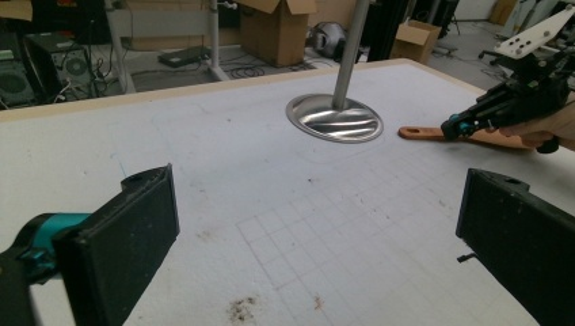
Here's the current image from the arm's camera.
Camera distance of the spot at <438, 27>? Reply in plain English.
Its depth is about 258 centimeters.

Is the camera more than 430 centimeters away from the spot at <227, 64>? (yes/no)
No.

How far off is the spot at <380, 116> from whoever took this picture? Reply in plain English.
The spot at <380, 116> sits about 48 centimeters away.

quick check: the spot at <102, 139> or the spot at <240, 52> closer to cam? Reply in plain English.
The spot at <102, 139> is the nearer one.

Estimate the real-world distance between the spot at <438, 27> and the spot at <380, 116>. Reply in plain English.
Looks like 265 centimeters.

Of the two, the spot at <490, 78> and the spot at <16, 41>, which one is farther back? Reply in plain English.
The spot at <490, 78> lies farther out.

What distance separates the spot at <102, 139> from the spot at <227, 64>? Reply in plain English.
~204 centimeters

